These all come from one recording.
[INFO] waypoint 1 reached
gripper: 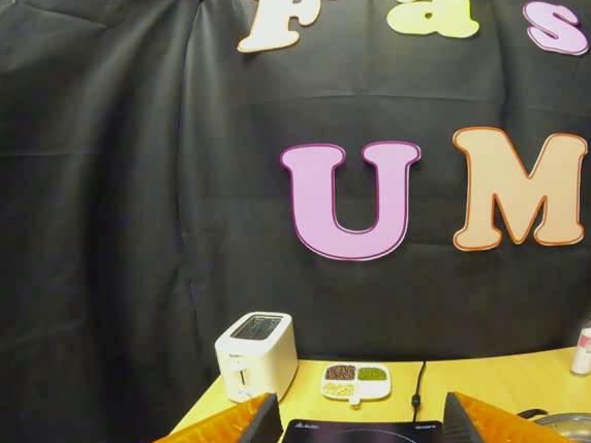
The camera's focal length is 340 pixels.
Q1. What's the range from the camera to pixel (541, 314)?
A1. approximately 59.2 cm

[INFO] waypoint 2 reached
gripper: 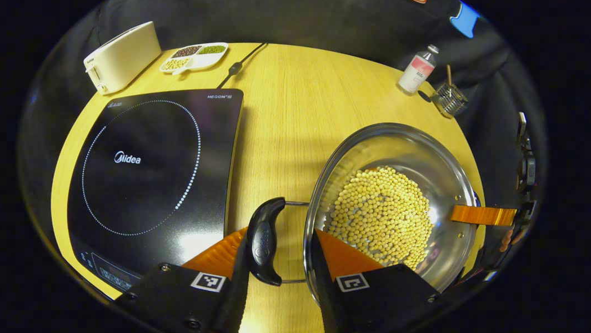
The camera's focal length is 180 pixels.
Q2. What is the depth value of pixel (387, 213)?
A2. approximately 20.5 cm

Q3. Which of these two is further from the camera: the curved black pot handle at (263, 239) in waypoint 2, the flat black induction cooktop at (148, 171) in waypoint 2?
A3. the flat black induction cooktop

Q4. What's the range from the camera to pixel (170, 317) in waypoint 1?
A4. approximately 77.3 cm

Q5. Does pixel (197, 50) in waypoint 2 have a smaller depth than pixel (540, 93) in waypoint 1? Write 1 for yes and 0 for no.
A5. 1

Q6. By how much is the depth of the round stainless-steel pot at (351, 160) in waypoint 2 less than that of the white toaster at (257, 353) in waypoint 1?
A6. 34.9 cm

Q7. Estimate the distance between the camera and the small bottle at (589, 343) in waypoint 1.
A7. approximately 44.0 cm

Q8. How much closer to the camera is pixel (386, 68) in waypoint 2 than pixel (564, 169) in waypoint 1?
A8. 14.6 cm

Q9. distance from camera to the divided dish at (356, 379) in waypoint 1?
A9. approximately 61.8 cm

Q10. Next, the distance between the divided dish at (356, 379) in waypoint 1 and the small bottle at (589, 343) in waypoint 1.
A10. approximately 52.7 cm

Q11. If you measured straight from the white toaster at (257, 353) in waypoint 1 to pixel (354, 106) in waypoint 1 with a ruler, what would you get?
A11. approximately 60.3 cm

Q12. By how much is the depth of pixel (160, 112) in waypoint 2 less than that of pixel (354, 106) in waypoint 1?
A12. 51.1 cm

